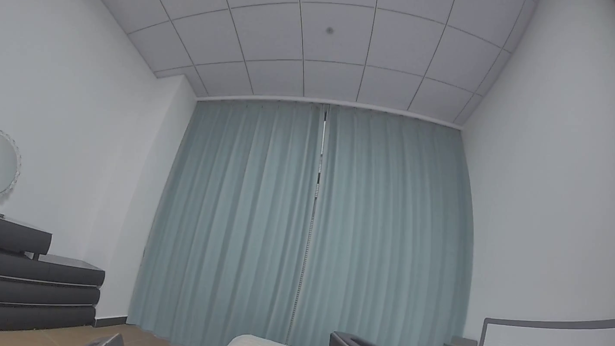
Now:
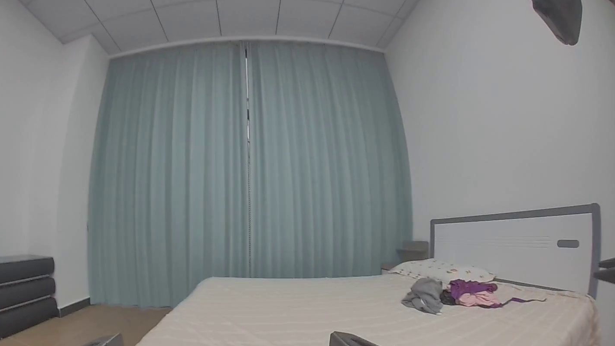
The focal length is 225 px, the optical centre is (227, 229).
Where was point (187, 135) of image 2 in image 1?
[256, 188]
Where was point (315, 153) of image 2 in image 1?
[379, 229]
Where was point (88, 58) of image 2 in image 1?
[177, 97]
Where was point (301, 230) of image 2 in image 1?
[350, 306]
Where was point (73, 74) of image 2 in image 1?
[162, 110]
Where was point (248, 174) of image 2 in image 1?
[308, 239]
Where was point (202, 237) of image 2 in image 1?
[249, 291]
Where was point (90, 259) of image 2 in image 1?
[138, 281]
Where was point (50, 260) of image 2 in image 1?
[101, 273]
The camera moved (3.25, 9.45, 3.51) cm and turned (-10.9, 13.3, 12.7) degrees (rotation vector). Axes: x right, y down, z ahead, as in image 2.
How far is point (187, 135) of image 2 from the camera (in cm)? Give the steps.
Same point in image 1: (256, 188)
Lens distortion: small
Without the rotation = (256, 188) rotated by (10.9, -13.3, -12.7) degrees = (189, 142)
Disparity in y = 142 − 135 = 7 px, too small to triangulate
Estimated depth ≈ 206.8 cm
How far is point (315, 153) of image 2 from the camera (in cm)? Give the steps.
Same point in image 1: (379, 229)
Lens distortion: too large to triangulate
Estimated depth ≈ 196.8 cm
